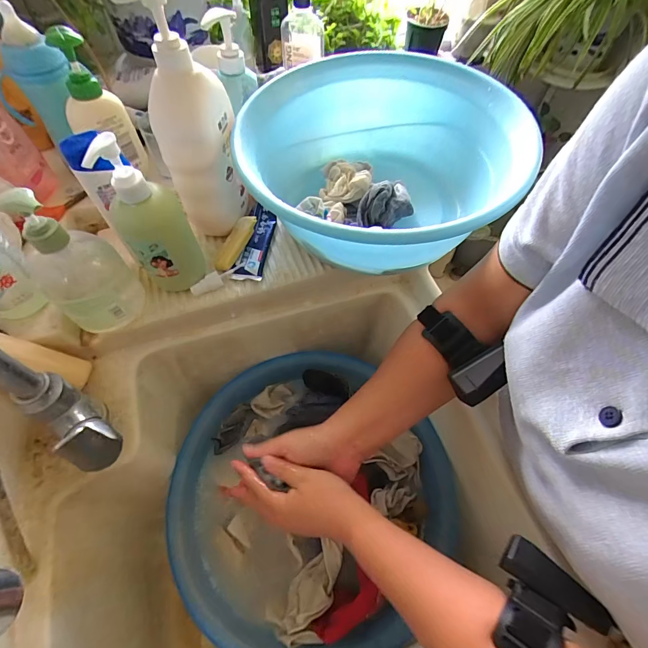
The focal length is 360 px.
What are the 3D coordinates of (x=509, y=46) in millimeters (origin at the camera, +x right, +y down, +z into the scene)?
(593, -886, 1147)

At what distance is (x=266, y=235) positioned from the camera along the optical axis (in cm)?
50.4

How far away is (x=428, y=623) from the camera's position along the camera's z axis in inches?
10.14

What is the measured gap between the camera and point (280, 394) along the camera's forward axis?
57.1 cm

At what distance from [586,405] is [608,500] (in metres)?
0.055

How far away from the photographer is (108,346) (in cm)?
44.0

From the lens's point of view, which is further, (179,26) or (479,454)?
(179,26)

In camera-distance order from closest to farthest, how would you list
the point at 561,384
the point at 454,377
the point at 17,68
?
the point at 561,384 → the point at 454,377 → the point at 17,68

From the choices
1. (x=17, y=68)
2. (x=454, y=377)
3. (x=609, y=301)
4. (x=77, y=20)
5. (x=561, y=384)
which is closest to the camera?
(x=609, y=301)

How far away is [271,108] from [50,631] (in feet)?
1.986

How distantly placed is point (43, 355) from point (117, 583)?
0.917 feet

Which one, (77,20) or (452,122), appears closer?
(452,122)

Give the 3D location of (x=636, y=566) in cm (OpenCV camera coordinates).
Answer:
(16.4, 12.8, 18.9)

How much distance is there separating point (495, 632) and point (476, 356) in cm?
20.3

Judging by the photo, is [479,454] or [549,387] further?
[479,454]

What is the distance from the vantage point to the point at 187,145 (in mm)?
383

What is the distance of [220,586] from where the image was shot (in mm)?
432

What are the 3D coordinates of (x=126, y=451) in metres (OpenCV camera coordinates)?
(-0.218, 0.141, 0.395)

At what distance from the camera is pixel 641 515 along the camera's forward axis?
19.6 centimetres

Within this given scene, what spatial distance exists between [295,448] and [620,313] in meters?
0.290

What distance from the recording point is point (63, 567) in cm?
35.0

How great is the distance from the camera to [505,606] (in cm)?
25.4

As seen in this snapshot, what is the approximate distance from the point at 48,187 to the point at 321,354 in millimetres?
470
